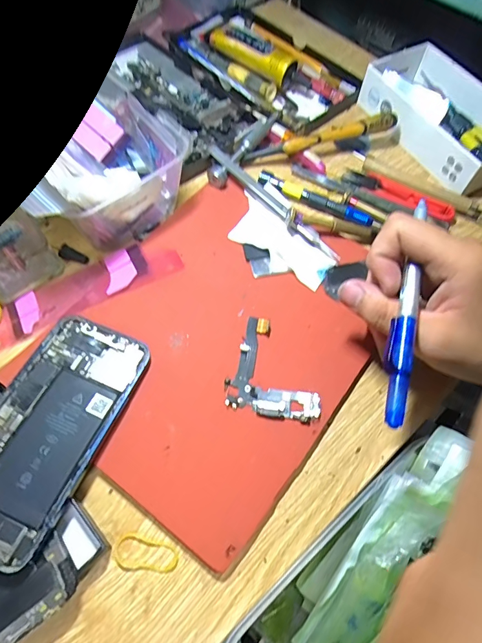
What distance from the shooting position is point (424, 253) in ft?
0.779

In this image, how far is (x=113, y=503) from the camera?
9.87 inches

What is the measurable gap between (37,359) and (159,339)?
0.265ft

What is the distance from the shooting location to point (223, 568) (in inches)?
9.12

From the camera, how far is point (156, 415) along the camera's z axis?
0.267m

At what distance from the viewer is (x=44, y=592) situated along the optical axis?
21.4 centimetres

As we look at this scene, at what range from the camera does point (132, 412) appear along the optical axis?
26.5 cm

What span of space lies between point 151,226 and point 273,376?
166mm

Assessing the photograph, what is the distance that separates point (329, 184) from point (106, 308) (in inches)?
8.97

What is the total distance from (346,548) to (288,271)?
0.198 m

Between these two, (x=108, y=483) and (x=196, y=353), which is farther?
(x=196, y=353)

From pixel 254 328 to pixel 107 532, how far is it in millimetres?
159

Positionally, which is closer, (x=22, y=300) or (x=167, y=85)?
(x=22, y=300)

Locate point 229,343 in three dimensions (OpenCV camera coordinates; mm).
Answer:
(-9, 16, 295)

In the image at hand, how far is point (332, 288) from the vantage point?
322mm

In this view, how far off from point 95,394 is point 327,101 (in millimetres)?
374

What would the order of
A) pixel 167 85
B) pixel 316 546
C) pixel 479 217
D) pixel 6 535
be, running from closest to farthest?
pixel 6 535, pixel 316 546, pixel 479 217, pixel 167 85

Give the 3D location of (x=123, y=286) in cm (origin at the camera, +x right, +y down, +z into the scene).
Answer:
(-8.8, -2.6, 30.9)

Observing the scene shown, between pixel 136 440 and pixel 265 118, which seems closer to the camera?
pixel 136 440

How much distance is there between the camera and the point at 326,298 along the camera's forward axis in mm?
316

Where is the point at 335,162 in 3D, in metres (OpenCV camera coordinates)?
(0.091, -0.152, 0.392)

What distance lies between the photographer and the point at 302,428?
0.879 ft

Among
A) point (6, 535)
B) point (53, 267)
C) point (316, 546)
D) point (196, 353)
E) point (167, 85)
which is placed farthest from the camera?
point (167, 85)
